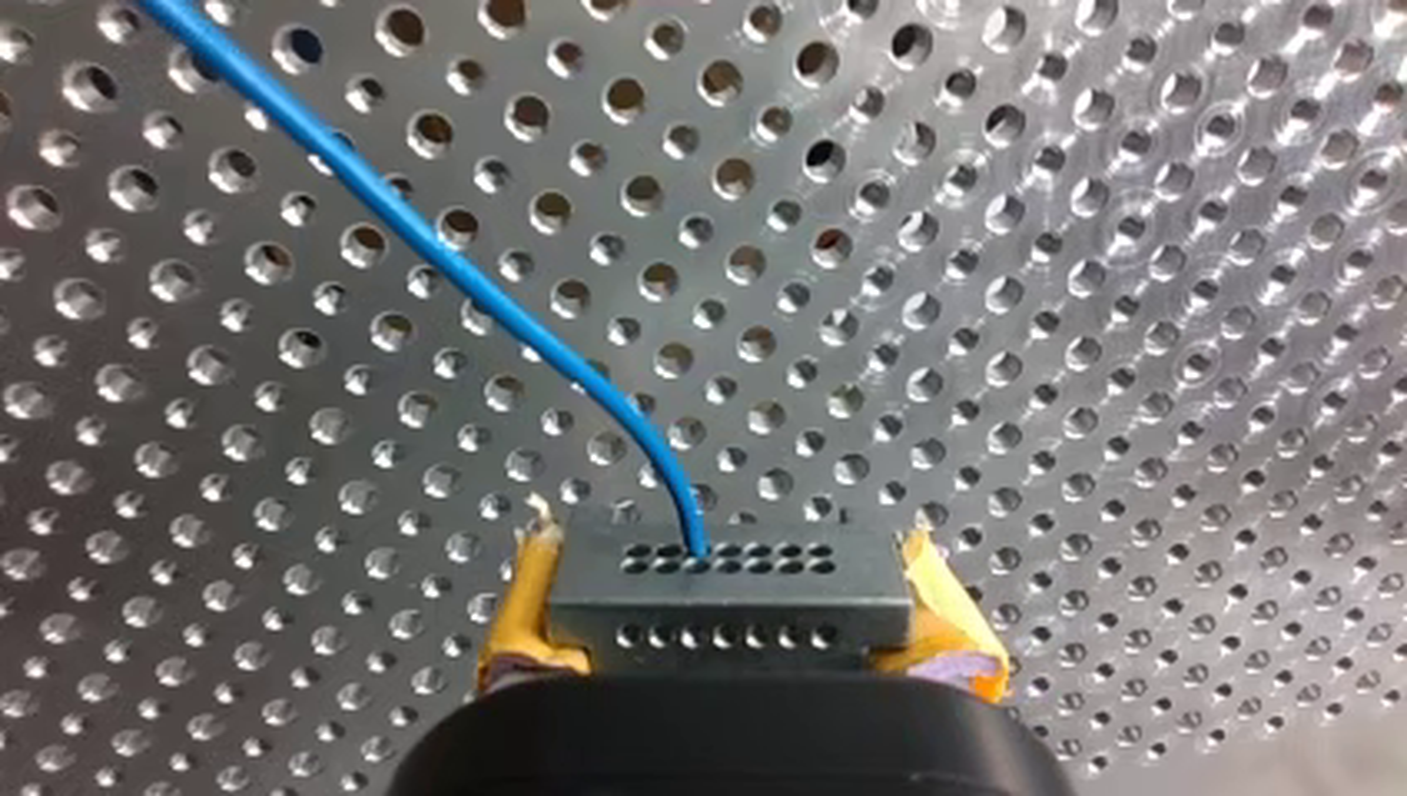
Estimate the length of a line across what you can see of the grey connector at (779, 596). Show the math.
Physical span ≈ 4.0 cm
Opposite edges: (556, 586), (907, 603)
Span in the image = √((907 - 556)² + (603 - 586)²) = 351 px
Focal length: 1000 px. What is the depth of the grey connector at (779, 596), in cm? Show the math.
Distance from the camera = focal length · physical span / span in the image = 1000 · 4.0 / 351 = 11.4 cm
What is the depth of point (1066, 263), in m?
0.237
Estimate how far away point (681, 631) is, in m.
0.114
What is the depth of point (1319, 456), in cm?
27.5
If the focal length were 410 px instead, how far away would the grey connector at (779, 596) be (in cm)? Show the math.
Distance from the camera = focal length · physical span / span in the image = 410 · 4.0 / 351 = 4.7 cm
